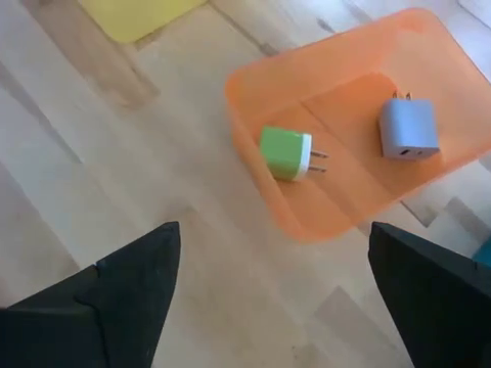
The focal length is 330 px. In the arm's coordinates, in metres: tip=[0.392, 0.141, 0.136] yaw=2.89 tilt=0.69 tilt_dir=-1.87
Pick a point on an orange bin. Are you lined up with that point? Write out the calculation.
Orange bin: pixel (458, 123)
Spot straight below the gripper: (258, 272)
Gap right in the image ≈ 0.190 m
Gap up in the image ≈ 0.137 m
Image right, in the arm's axes = (cos(yaw), sin(yaw)) = (cos(2.89), sin(2.89)) = (-0.969, 0.249)
Image up, in the arm's axes = (-sin(yaw), cos(yaw)) = (-0.249, -0.969)
Move = gap right · image right + gap up · image up = 0.190 · (-0.969, 0.249) + 0.137 · (-0.249, -0.969) = (-0.218, -0.085) m
New position = tip + move = (0.392, 0.141) + (-0.218, -0.085) = (0.174, 0.056) m
Length of the move = √((-0.218)² + (-0.085)²) = 0.234 m
Lined up (within 0.02 m)? 0.234 ≥ 0.02, so no
